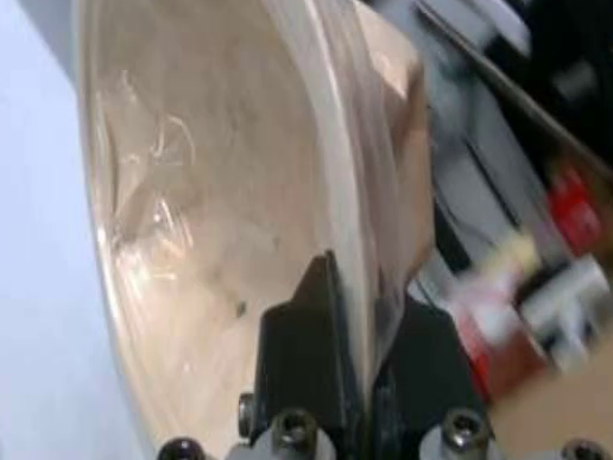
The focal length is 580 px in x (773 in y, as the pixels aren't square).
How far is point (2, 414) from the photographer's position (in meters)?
0.902

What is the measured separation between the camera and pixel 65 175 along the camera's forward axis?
73.6 centimetres

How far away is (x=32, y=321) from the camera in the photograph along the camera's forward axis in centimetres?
82.6

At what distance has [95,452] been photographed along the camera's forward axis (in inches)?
34.09

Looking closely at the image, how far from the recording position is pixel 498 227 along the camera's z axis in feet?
5.713

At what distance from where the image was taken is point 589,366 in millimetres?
632

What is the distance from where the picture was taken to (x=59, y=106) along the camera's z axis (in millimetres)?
710

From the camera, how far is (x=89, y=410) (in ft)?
2.771

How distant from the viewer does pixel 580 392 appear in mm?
616
